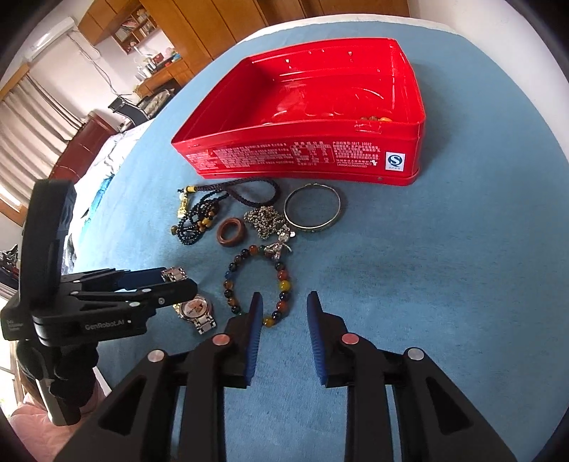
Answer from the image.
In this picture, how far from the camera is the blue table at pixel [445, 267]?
12.1 cm
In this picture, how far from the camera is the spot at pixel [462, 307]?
10.6 cm
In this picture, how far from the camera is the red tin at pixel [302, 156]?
16.4 cm
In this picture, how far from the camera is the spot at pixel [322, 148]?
14.9 cm
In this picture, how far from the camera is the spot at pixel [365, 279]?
14.0 cm
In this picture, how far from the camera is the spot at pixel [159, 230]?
23.6 cm
